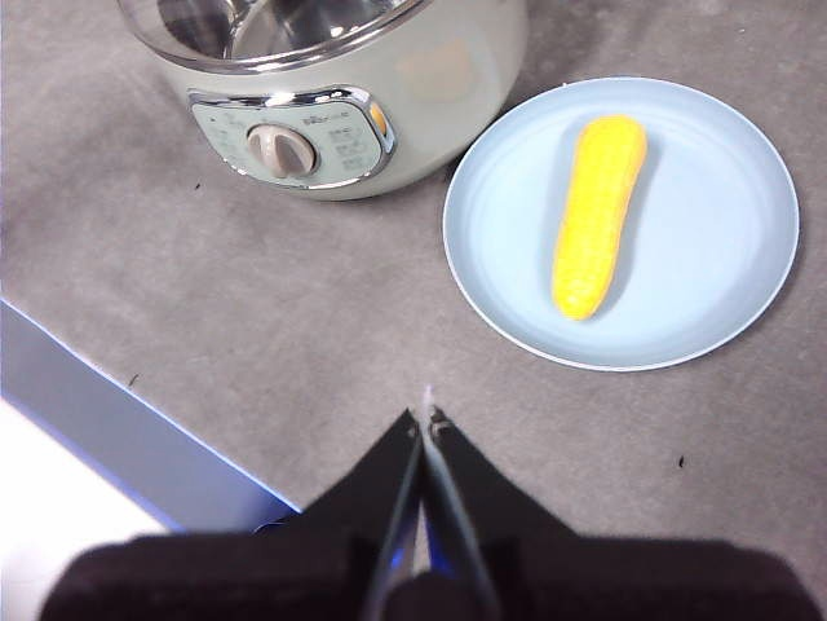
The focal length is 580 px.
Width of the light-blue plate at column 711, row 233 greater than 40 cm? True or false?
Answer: false
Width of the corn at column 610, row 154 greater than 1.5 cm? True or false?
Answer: true
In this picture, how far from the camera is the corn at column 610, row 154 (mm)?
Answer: roughly 347 mm
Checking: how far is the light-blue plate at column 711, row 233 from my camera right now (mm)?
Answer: roughly 351 mm
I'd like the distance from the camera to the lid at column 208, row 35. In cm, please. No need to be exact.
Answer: roughly 41 cm
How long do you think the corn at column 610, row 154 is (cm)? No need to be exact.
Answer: roughly 13 cm
